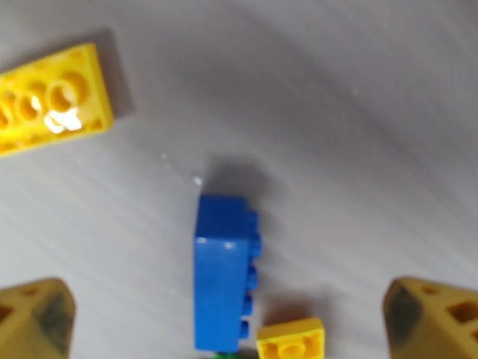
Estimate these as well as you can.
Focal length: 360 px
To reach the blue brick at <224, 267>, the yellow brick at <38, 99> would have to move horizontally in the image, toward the right.
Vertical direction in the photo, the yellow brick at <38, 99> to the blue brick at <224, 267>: down.
